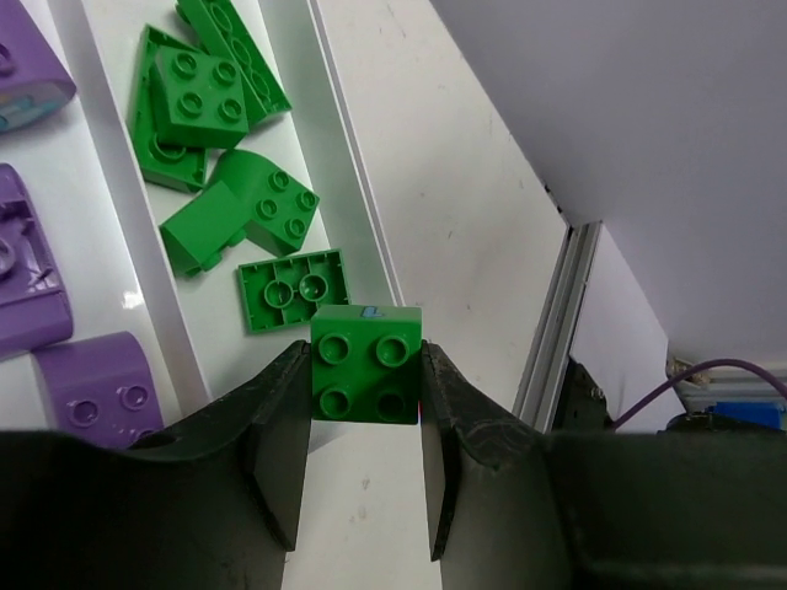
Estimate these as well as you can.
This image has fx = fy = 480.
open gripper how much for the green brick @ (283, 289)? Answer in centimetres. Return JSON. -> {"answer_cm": 3.1}
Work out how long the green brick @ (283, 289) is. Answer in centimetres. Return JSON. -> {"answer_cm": 4.8}
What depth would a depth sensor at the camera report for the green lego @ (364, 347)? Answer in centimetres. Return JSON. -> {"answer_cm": 13.6}
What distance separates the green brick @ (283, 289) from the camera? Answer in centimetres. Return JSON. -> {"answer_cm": 22.8}
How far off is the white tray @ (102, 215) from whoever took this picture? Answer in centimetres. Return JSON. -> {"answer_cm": 18.8}
